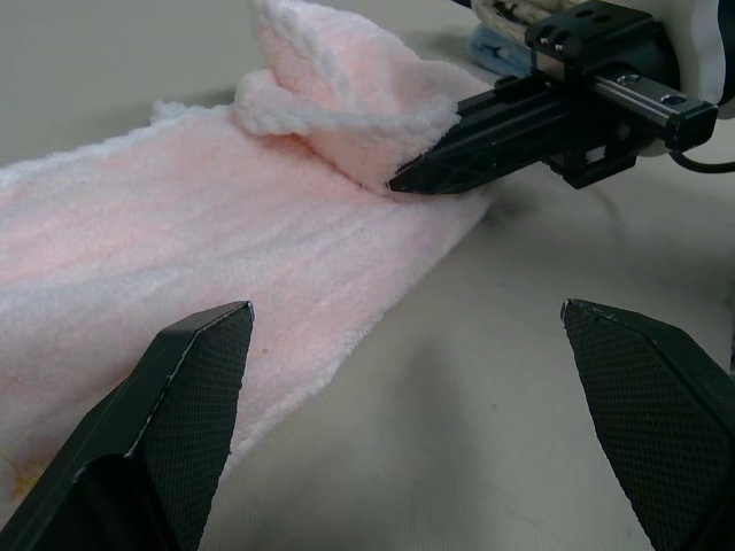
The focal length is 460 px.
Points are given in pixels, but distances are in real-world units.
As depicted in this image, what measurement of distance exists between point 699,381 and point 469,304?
0.10m

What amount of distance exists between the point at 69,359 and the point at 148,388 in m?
0.04

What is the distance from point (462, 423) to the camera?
130mm

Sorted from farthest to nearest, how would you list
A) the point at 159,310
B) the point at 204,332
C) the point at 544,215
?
the point at 544,215 > the point at 159,310 > the point at 204,332

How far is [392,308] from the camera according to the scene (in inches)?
5.98

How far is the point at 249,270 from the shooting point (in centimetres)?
13.1

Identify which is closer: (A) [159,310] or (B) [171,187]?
(A) [159,310]

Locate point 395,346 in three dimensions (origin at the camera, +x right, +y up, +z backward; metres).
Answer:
(0.009, -0.021, -0.143)

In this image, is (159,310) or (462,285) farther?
(462,285)

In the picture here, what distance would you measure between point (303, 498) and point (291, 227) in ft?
0.28

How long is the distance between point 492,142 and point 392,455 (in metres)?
0.11

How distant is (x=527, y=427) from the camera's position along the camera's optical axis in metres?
0.13

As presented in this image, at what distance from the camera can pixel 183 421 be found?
68mm

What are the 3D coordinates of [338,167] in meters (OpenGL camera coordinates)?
(-0.011, 0.044, -0.178)

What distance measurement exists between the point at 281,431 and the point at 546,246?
14.1cm

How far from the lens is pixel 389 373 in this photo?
0.444ft

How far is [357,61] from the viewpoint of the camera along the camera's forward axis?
0.20 meters

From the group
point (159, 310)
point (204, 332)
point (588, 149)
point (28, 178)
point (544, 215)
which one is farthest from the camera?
point (544, 215)

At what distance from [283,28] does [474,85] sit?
0.277ft

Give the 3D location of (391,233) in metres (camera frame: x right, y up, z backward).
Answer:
(0.009, 0.016, -0.165)

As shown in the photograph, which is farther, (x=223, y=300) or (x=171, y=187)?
(x=171, y=187)

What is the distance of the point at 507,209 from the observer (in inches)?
8.41

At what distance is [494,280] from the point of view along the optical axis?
0.570 feet
